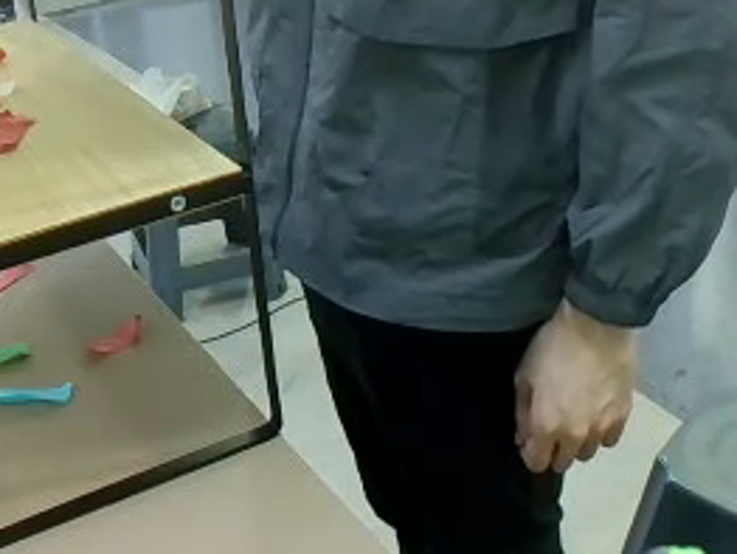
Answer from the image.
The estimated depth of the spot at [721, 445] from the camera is 1196 millimetres.
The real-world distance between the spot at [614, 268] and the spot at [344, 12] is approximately 232 millimetres.
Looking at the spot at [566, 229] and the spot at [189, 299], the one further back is the spot at [189, 299].
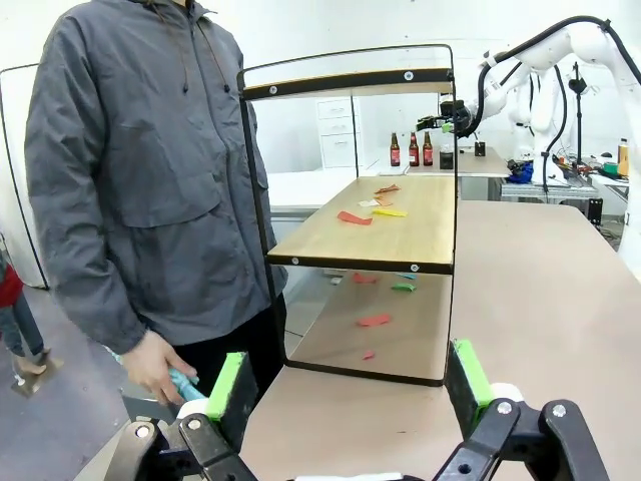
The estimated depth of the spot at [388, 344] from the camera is 482 millimetres.
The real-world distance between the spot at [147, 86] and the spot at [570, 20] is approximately 997 millimetres.
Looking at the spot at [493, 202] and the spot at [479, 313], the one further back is the spot at [493, 202].
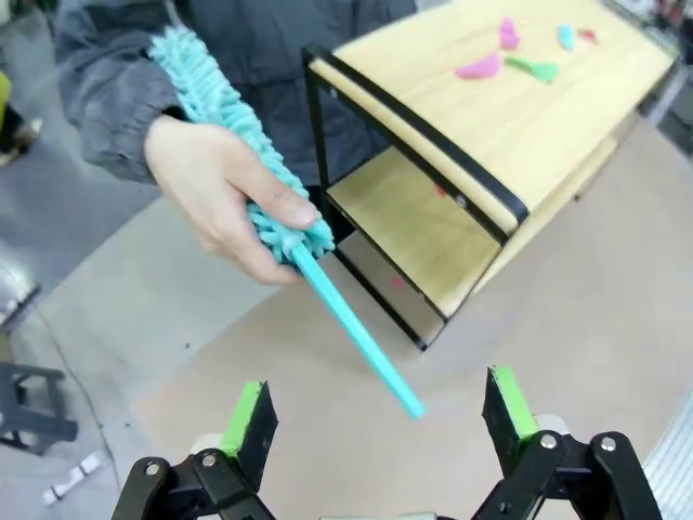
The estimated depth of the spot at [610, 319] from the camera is 540 millimetres.
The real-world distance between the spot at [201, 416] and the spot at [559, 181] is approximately 512 millimetres.
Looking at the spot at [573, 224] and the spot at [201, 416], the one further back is the spot at [573, 224].
